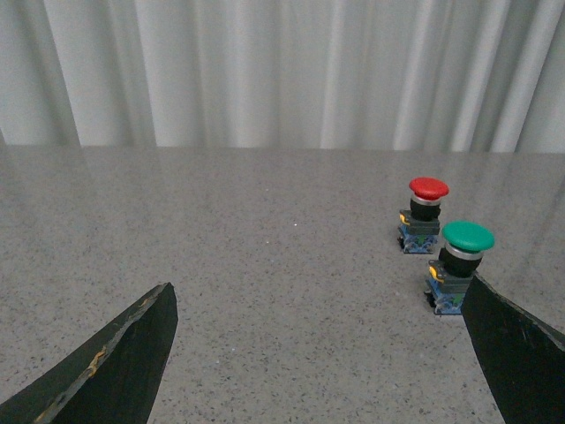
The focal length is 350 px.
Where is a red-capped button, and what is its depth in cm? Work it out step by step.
Position in the image: (426, 187)
Edge pixels: (410, 182), (446, 194)
Size in pixels = sqrt((446 - 410)^2 + (194 - 182)^2) = 38 px
Physical size: about 3.5 cm
Distance from the camera = focal length * physical size / size in pixels = 350 * 3.5 / 38 = 32.2 cm
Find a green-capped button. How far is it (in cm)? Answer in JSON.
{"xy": [465, 236], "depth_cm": 27.5}
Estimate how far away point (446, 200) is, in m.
0.498
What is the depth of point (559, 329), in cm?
28.8
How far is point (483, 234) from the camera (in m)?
0.275
